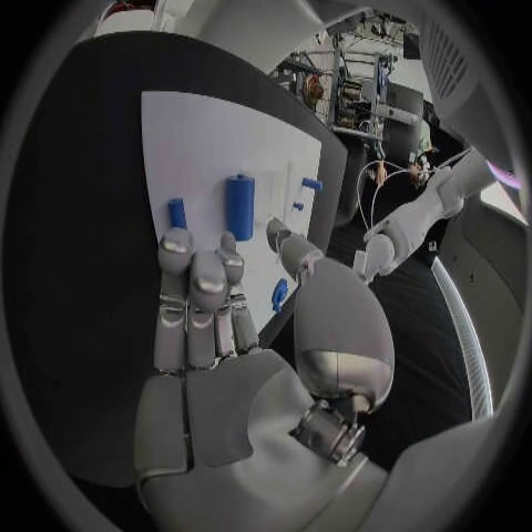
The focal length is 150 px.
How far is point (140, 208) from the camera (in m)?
0.102
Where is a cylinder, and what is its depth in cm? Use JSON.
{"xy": [241, 206], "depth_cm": 15.9}
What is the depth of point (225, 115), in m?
0.128
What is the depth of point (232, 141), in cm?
14.7
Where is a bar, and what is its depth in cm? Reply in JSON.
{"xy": [177, 212], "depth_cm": 11.5}
